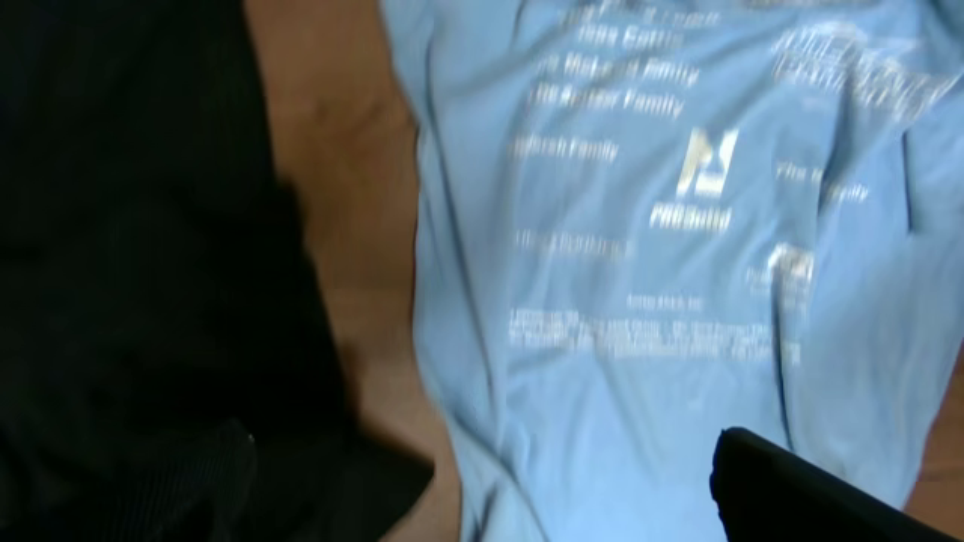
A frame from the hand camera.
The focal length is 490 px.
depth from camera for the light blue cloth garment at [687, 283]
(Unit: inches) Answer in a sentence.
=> That's 13.4 inches.
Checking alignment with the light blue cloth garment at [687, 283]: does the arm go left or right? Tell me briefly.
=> right
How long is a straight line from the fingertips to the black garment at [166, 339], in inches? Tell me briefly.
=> Looks like 11.5 inches.
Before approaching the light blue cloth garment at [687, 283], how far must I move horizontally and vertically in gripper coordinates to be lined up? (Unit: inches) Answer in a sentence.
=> It's 5.6 inches right and 3.3 inches down in the gripper's frame.
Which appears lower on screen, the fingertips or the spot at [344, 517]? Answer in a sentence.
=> In the 2D image, the spot at [344, 517] appears lower than the fingertips.
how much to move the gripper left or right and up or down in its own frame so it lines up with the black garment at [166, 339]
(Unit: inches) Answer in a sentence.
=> The in-plane displacement from the gripper axis to the black garment at [166, 339] amounts to 7.9 inches left and 4.0 inches down.
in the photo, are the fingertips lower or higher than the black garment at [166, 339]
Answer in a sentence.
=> In the photo, the fingertips appear lower than the black garment at [166, 339].
